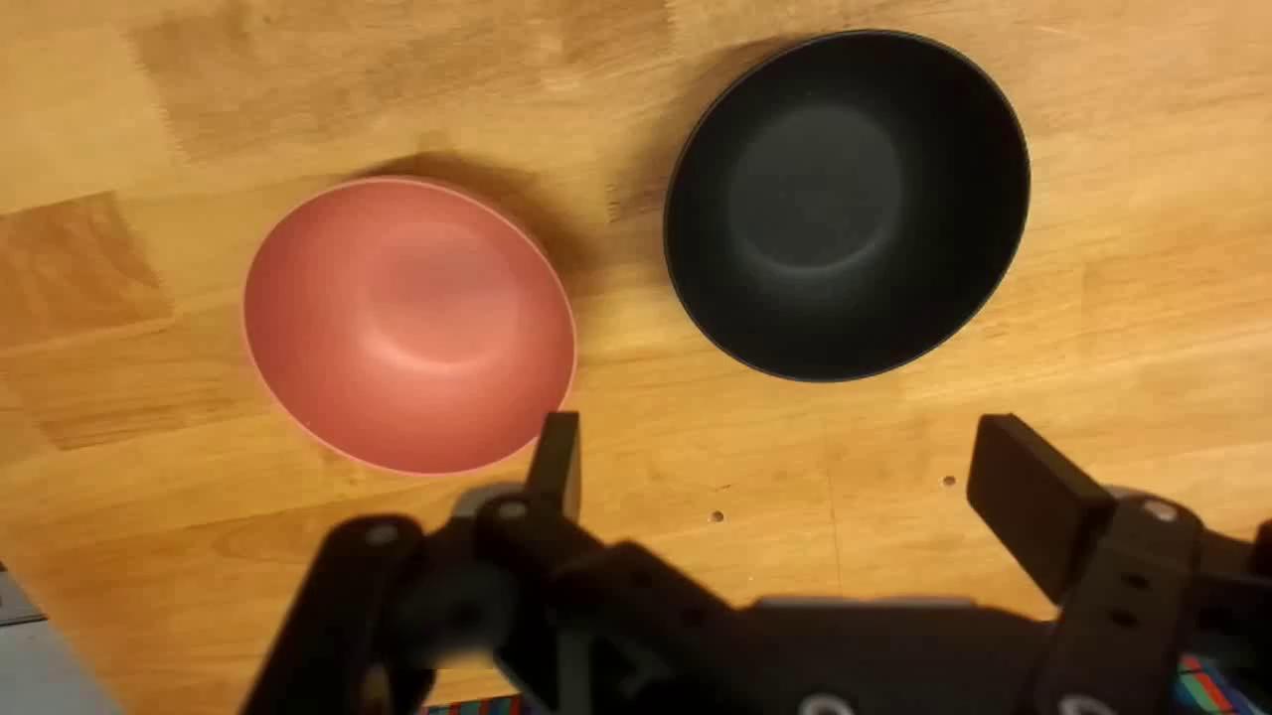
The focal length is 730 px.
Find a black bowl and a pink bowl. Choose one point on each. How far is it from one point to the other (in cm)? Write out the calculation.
Black bowl: at (850, 190), depth ≈ 39.7 cm
Pink bowl: at (408, 319), depth ≈ 43.8 cm
Difference across the image ≈ 26.2 cm
Depth difference = 43.8 − 39.7 = 4.1 cm
Total distance = √(difference across the image² + depth difference²) = √(26.2² + 4.1²) = 26.5 cm
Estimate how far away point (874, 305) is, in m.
0.407
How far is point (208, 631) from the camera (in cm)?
56.7
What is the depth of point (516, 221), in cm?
35.3
